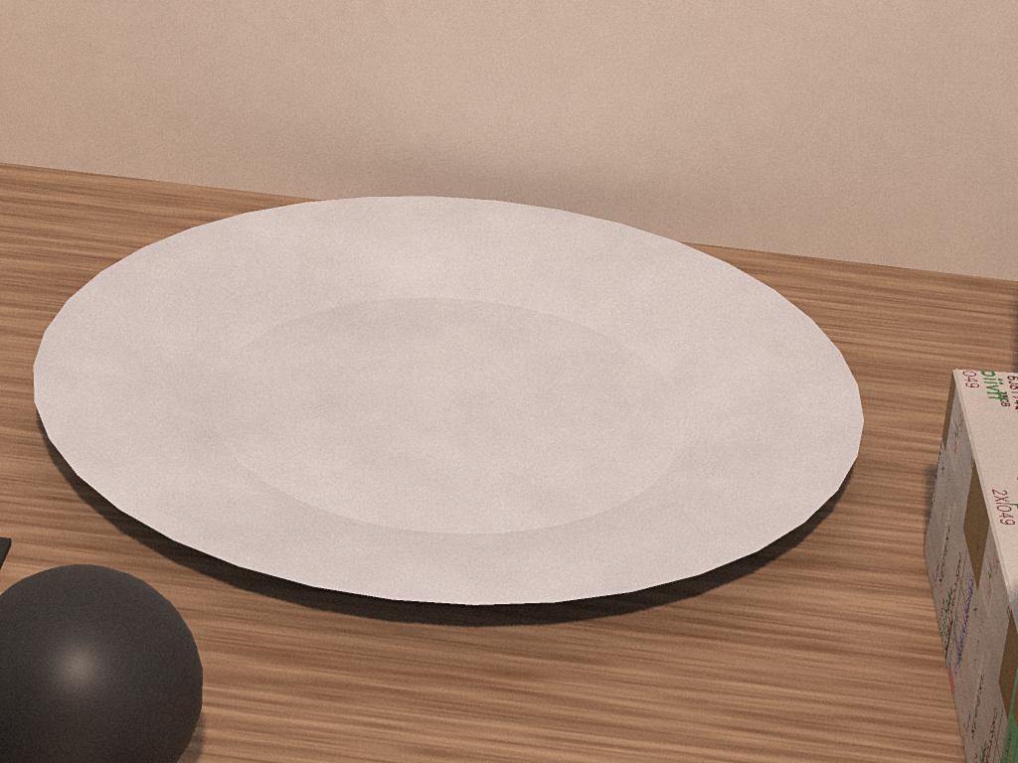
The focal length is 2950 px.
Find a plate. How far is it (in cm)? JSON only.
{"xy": [447, 399], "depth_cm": 92.0}
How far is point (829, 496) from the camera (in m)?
0.861
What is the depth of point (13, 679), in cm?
70.1
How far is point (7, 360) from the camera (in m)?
0.932
